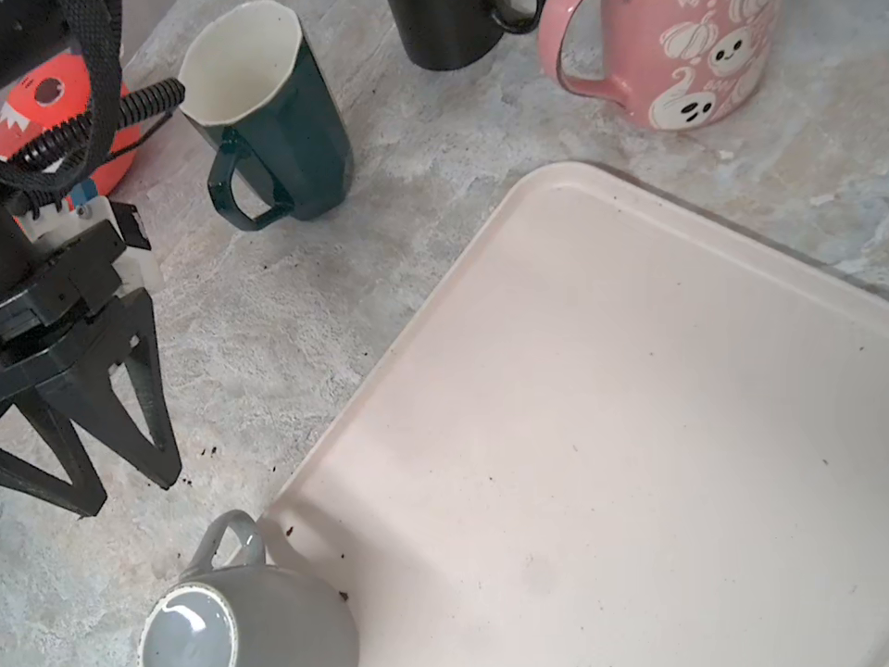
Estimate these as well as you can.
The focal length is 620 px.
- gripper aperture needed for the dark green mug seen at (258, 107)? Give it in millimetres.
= 81
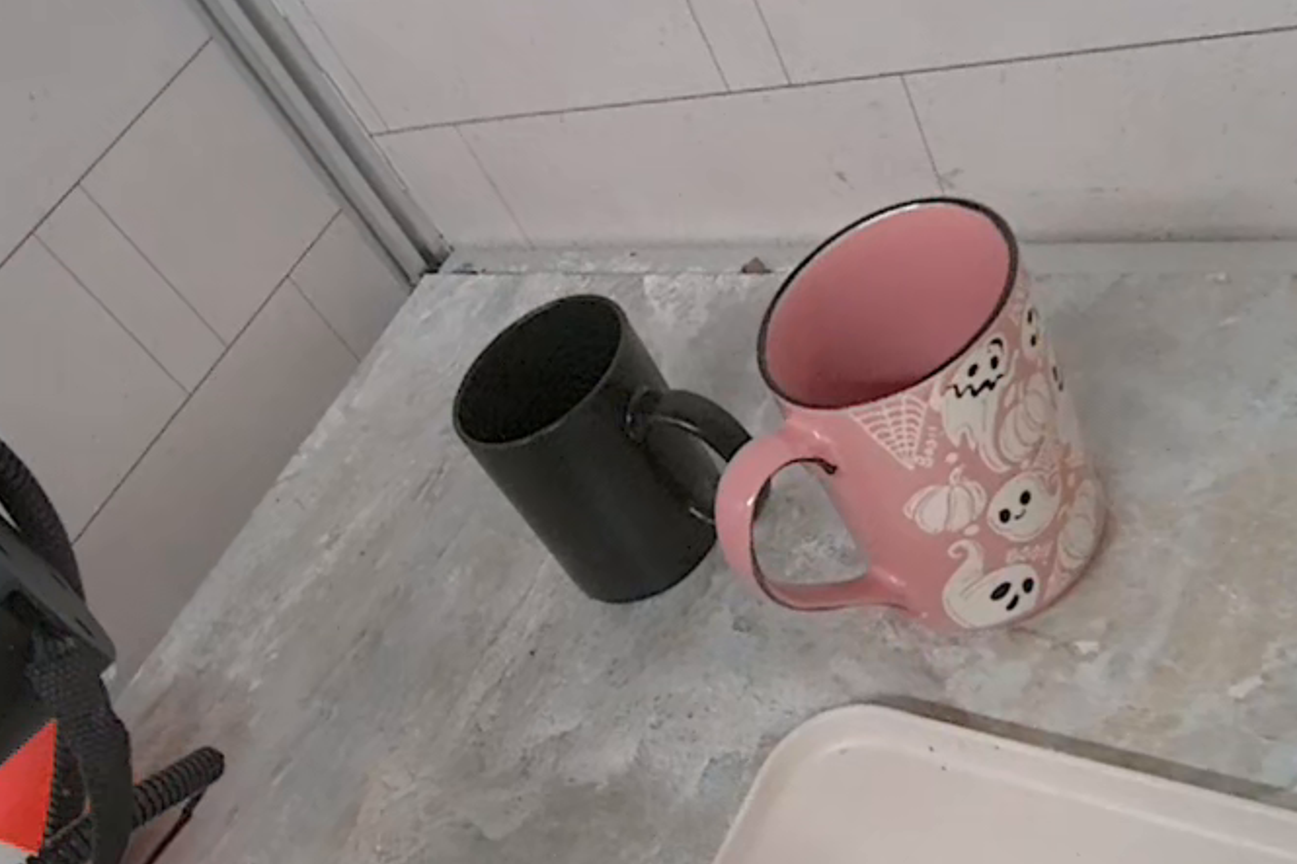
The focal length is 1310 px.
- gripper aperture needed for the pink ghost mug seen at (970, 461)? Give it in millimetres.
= 114
